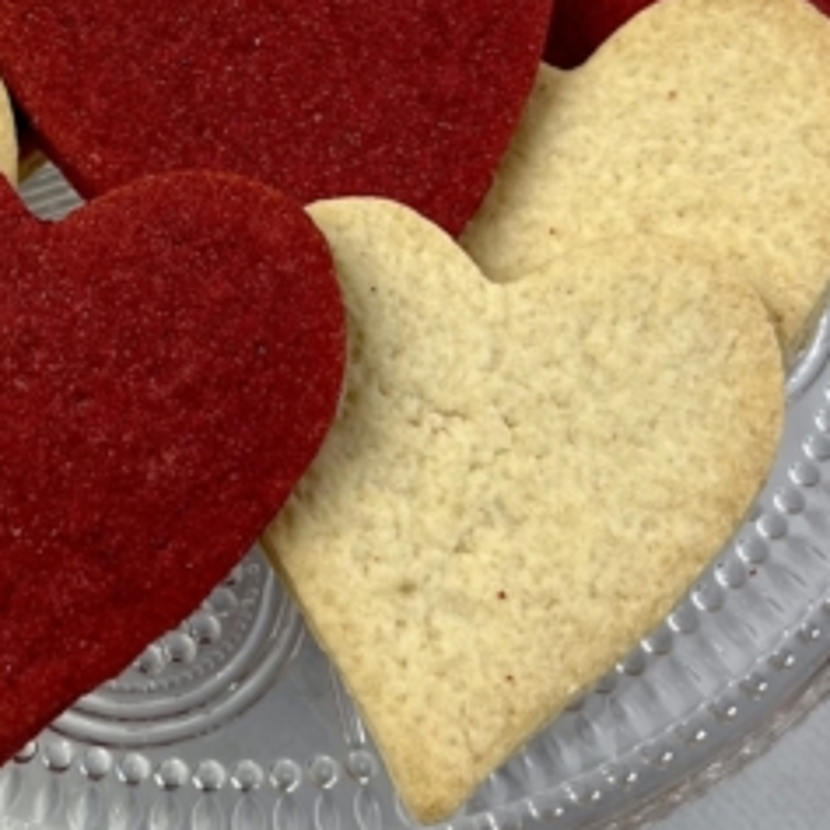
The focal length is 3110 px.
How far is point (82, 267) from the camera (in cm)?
40.1
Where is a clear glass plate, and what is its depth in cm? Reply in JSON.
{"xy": [246, 667], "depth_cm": 44.8}
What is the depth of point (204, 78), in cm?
42.4
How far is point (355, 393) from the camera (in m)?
0.403
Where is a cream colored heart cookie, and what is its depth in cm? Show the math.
Location: (516, 481)
Edge pixels: (376, 740), (642, 250)
Size in the image = √((642 - 376)² + (740 - 250)²) = 558 px
True size ≈ 7.2 cm
Depth = focal length · true size / size in the image = 3110 · 7.2 / 558 = 40.1 cm
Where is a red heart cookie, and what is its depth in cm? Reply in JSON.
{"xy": [29, 415], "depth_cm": 39.5}
